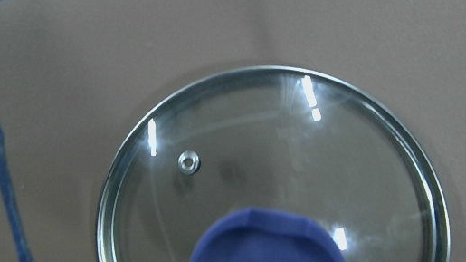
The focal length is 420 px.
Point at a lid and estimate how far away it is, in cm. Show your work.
Position in the image: (287, 140)
Edges: (102, 195), (442, 195)
Apparent size = 442 - 102 = 340 px
True size: about 17.0 cm
Distance = focal length * true size / apparent size = 420 * 17.0 / 340 = 21.0 cm
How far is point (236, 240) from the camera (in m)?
0.168
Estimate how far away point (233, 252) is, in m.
0.170
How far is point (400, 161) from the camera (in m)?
0.209
